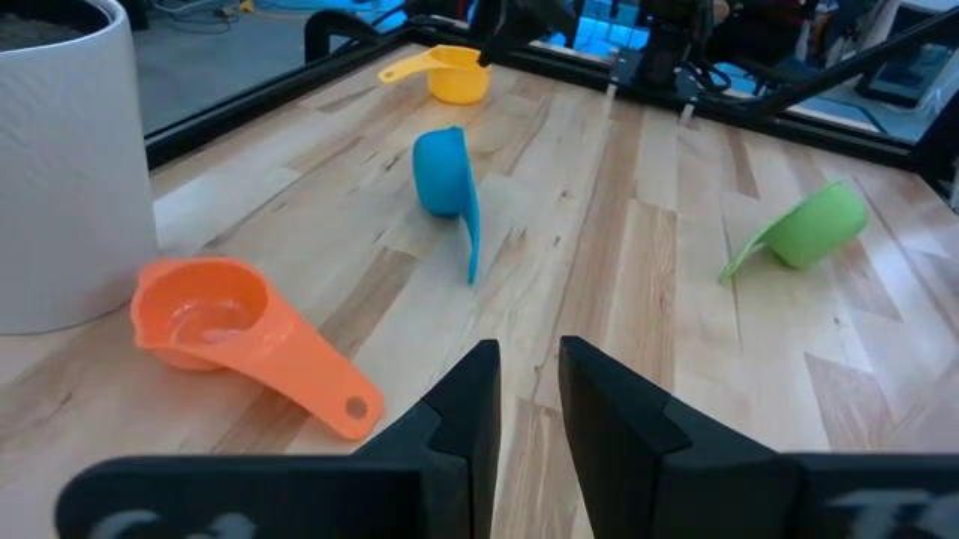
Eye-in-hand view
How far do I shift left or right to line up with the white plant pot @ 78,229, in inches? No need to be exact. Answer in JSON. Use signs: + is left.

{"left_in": 8}

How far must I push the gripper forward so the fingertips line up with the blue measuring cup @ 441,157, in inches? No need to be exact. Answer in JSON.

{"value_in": 10}

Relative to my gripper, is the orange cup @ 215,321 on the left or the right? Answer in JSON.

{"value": "left"}

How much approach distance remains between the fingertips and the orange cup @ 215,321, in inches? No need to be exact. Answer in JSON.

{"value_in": 5}

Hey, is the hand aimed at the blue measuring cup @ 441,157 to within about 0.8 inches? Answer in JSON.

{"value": false}

